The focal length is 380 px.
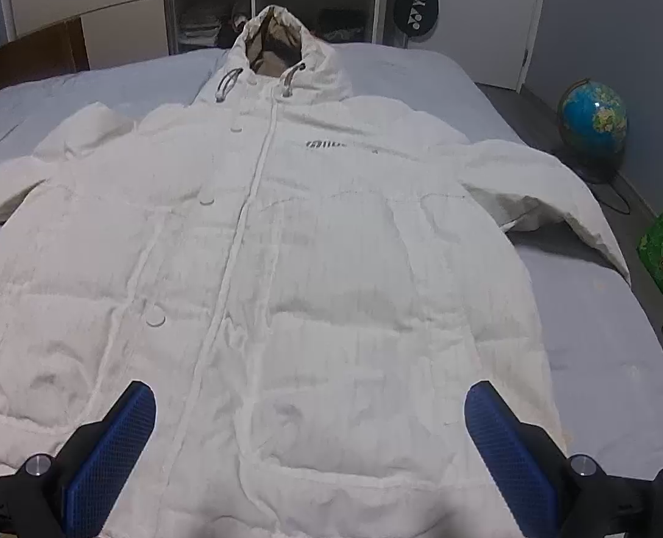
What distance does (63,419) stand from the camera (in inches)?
7.55

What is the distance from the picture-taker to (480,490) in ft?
0.549

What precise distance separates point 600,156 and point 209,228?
1464mm

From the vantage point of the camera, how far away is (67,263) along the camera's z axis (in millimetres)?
277

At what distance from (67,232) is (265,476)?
30.0 centimetres

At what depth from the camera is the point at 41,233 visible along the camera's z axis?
295 millimetres

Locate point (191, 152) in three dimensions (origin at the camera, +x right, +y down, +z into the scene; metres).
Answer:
(-0.165, -0.140, 0.403)

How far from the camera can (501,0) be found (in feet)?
5.102

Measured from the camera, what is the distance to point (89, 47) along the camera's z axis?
3.971ft

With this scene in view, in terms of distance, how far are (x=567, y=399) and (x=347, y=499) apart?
0.198m

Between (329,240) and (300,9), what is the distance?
6.065 feet

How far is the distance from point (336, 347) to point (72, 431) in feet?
0.638

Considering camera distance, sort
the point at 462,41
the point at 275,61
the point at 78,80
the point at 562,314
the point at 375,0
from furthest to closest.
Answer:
the point at 462,41, the point at 375,0, the point at 78,80, the point at 275,61, the point at 562,314

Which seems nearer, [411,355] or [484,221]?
[411,355]

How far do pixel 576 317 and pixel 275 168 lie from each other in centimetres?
33.9

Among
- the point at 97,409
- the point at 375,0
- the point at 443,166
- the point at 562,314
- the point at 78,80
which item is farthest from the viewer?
the point at 375,0

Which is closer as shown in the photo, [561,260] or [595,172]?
[561,260]

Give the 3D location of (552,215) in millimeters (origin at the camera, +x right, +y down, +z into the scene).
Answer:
(236, -58, 343)

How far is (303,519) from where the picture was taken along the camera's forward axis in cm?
16.3

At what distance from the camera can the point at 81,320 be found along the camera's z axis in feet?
0.798

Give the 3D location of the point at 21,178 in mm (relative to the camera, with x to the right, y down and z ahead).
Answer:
(-423, -131, 368)

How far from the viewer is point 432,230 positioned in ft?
1.026

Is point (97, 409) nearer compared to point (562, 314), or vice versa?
point (97, 409)
